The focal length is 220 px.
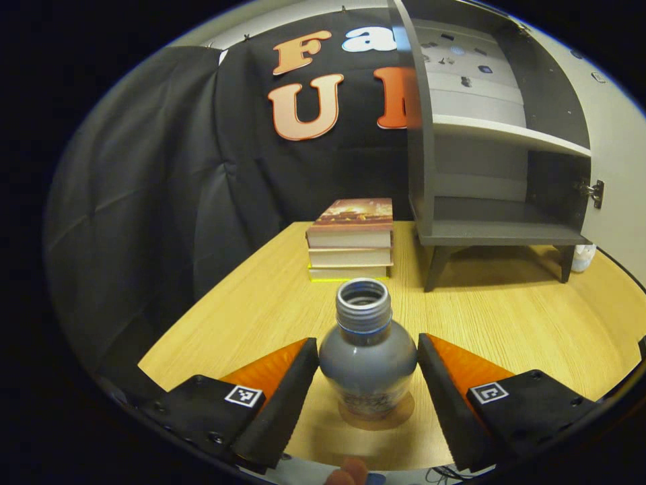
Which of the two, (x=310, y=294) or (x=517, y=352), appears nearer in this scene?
(x=517, y=352)

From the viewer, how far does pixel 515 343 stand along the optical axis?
0.198 meters

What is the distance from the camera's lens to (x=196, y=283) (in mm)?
834

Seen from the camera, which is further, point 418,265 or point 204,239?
point 204,239

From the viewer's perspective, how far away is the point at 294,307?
41.6 centimetres

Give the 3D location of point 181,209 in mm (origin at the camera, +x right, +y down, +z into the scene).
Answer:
(-609, -157, 758)

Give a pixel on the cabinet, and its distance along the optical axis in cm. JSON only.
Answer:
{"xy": [492, 148], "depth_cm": 38.0}

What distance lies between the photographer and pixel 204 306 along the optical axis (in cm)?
44.6

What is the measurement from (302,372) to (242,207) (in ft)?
3.241

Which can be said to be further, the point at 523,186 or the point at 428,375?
the point at 523,186

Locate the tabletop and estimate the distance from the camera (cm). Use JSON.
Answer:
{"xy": [526, 316], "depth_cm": 23.4}

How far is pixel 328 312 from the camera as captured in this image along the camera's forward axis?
38.8 cm

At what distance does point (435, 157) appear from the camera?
1.487ft

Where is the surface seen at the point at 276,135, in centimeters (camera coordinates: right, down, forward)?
(-22.4, -51.9, 81.8)

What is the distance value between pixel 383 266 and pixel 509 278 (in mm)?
304

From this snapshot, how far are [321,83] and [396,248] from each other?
2.556 feet

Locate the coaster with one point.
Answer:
(376, 416)

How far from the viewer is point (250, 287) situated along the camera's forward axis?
504 mm

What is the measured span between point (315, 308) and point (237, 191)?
2.590 feet

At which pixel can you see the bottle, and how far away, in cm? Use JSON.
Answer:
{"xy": [367, 357], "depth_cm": 10.7}

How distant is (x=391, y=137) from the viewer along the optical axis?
656 millimetres
